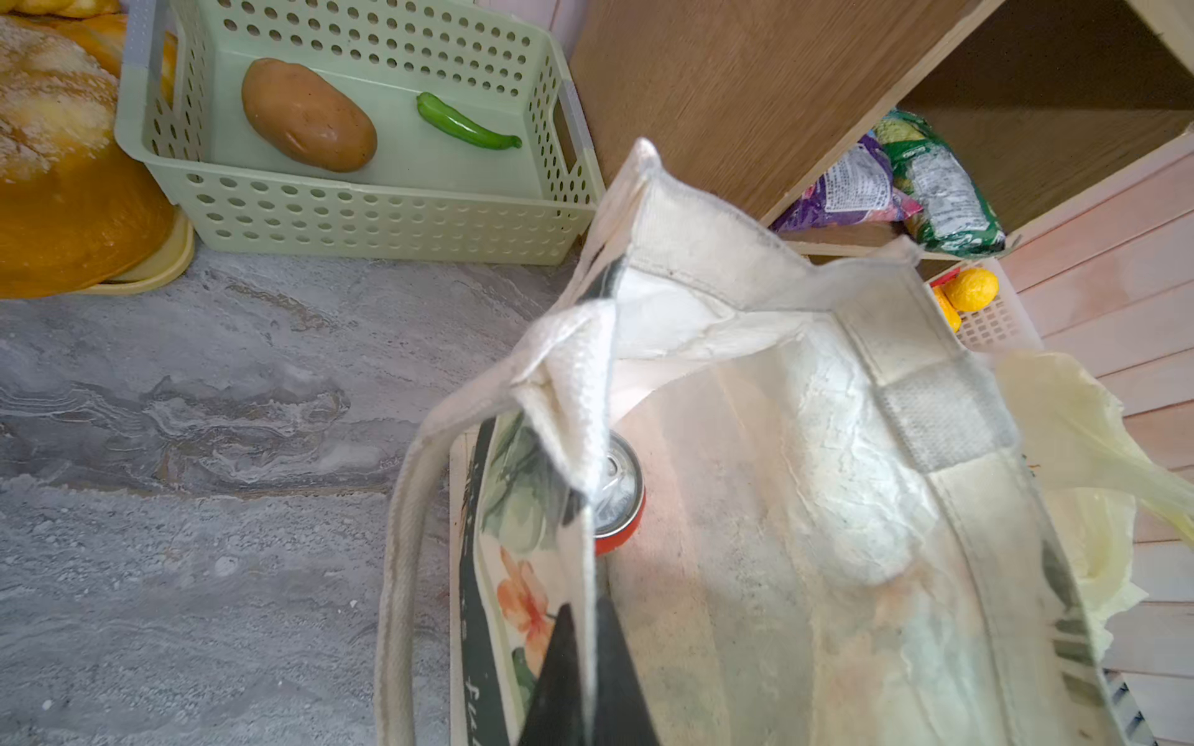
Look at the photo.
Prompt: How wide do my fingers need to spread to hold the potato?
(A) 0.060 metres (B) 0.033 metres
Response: (A) 0.060 metres

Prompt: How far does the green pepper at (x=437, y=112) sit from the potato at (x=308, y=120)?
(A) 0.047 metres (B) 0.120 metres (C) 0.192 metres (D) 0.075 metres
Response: (B) 0.120 metres

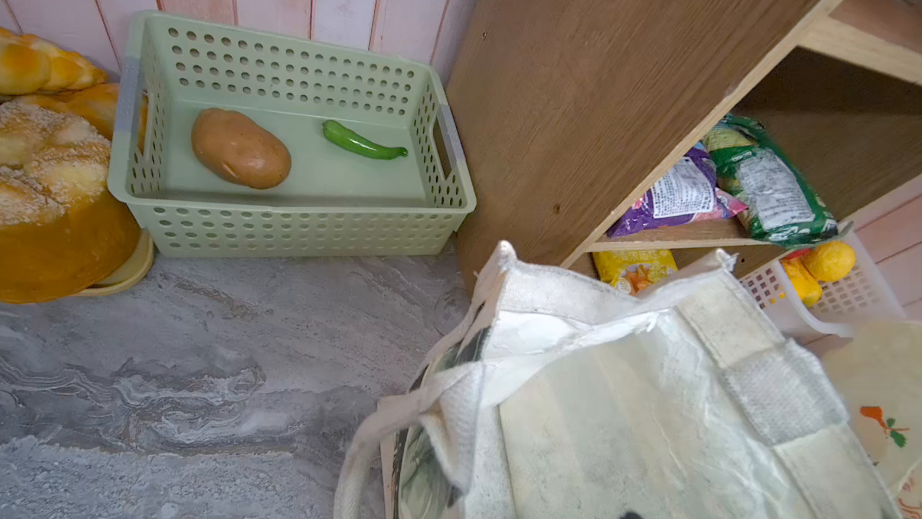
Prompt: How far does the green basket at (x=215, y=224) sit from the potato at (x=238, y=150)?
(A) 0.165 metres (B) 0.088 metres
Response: (B) 0.088 metres

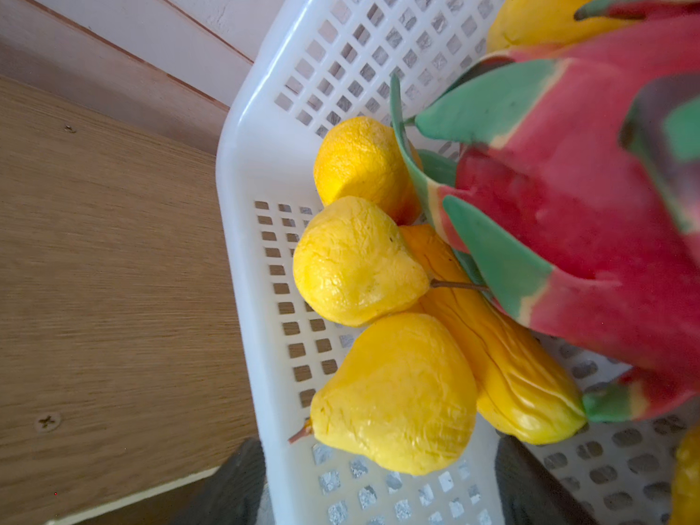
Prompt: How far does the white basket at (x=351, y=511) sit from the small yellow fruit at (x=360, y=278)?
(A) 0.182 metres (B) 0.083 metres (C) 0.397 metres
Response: (B) 0.083 metres

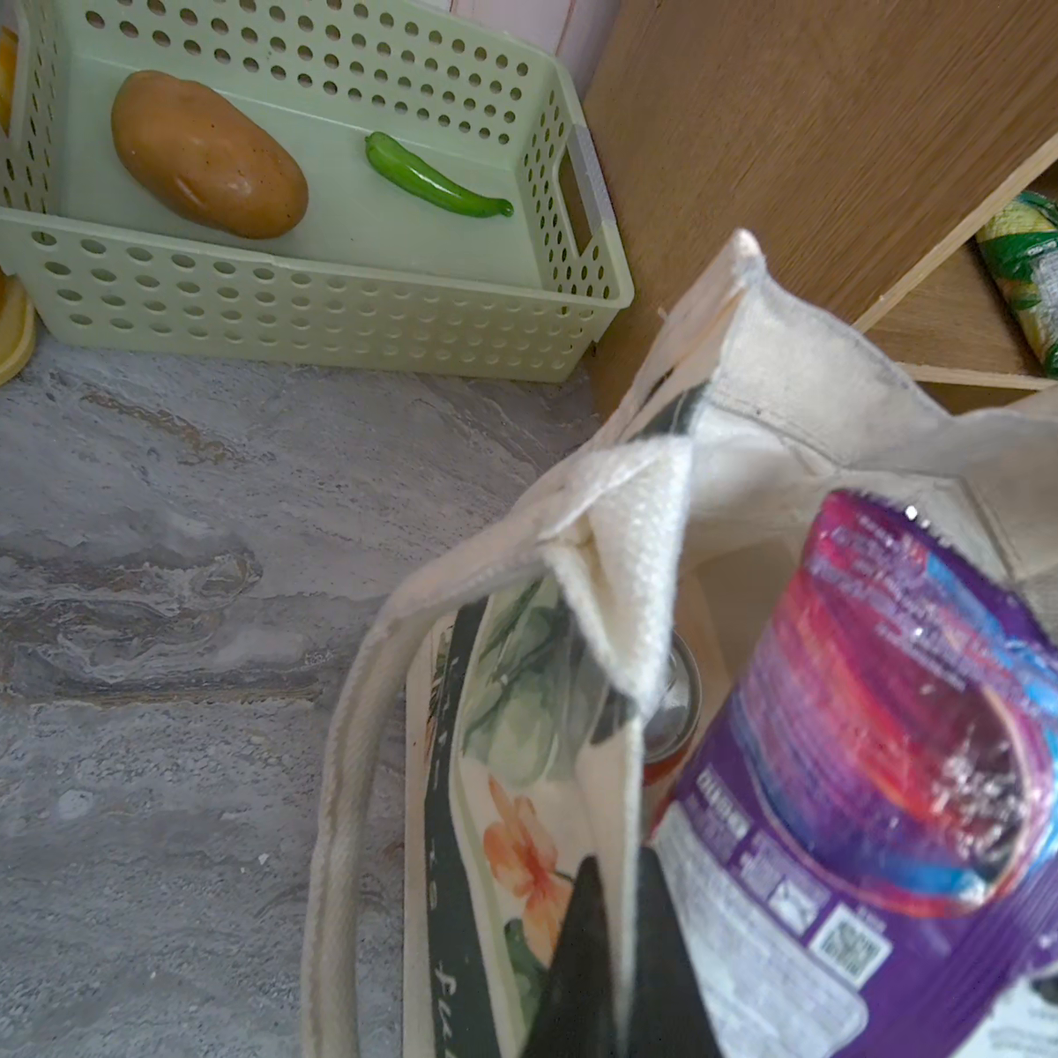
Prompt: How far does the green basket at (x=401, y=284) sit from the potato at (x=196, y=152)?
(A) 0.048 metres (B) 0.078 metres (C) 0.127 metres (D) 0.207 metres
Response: (C) 0.127 metres

